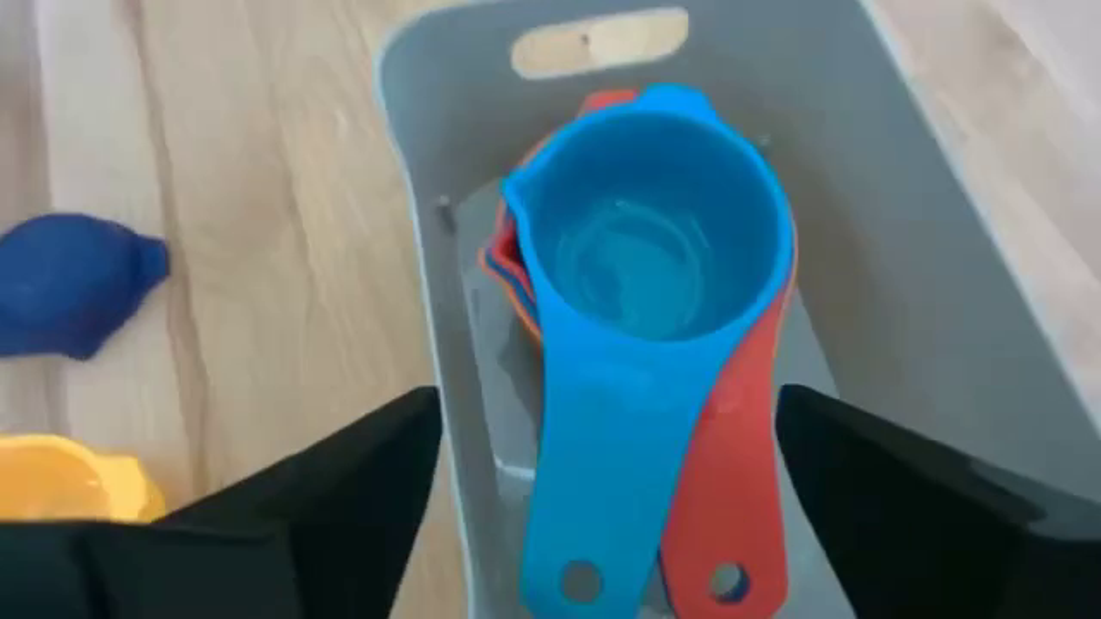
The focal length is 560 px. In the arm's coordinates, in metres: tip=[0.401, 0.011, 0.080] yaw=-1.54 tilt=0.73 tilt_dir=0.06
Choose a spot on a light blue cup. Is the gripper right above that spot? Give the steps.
Light blue cup: at (647, 205)
Where the gripper would land: (604, 422)
Offset right in the image: about 0.015 m
Offset up in the image: about 0.065 m
Image right, in the arm's axes = (cos(yaw), sin(yaw)) = (cos(-1.54), sin(-1.54)) = (0.031, -1.000)
Image up, in the arm's axes = (-sin(yaw), cos(yaw)) = (1.000, 0.031)
Move = offset right * image right + offset up * image up = 0.015 * (0.031, -1.000) + 0.065 * (1.000, 0.031) = (0.065, -0.013) m
Goal = tip + move = (0.401, 0.011) + (0.065, -0.013) = (0.466, -0.002) m
Distance to move = sqrt(0.065^2 + (-0.013)^2) = 0.066 m
Lined up (within 0.02 m)? 0.066 >= 0.02, so no
